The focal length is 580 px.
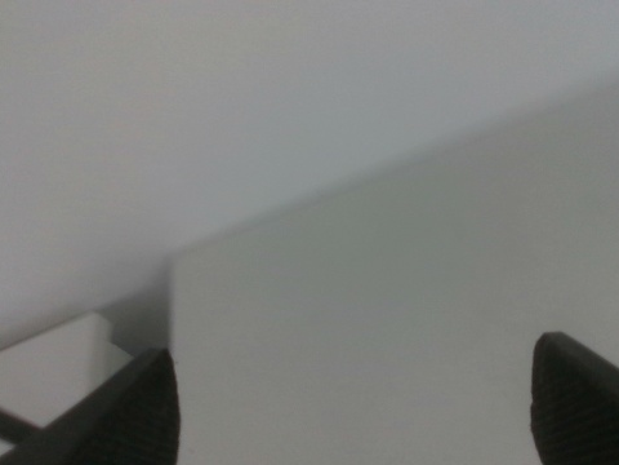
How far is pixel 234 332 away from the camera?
574 millimetres

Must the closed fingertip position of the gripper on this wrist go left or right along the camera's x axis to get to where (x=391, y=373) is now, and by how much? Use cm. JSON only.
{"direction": "right", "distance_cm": 5.7}

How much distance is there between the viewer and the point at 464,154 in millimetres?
617

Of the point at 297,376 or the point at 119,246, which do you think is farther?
the point at 119,246

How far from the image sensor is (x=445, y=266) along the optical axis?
1.727ft

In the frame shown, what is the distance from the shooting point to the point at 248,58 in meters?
0.54

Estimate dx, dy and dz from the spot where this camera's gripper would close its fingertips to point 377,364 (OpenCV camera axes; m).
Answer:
(0.046, 0.080, 0.368)

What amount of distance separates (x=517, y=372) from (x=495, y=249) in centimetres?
12.4

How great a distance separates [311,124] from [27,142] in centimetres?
27.0

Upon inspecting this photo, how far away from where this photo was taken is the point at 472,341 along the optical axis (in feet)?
1.53

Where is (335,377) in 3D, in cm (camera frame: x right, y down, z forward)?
(2.2, 12.3, 49.4)

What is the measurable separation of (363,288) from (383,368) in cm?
9.0

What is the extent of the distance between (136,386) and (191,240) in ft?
1.95

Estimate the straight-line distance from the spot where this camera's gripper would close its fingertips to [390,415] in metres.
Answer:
0.35

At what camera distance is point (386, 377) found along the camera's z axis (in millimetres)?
475

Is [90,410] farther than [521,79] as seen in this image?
No

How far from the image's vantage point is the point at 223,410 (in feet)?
1.70

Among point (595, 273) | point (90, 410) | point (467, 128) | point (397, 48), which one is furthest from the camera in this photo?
point (467, 128)

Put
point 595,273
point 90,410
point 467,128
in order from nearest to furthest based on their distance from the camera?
point 90,410 → point 595,273 → point 467,128

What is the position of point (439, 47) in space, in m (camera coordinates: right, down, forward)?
(0.123, -0.176, 0.550)

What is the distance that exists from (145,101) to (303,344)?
27.1cm

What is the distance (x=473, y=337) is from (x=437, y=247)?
107mm

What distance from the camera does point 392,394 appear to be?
1.519 feet

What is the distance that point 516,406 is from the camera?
1.368 ft

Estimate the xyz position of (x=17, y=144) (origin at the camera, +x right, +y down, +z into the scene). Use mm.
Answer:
(-274, -83, 569)

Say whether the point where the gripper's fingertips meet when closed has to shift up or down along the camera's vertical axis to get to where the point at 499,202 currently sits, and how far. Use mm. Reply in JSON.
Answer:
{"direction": "up", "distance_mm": 60}
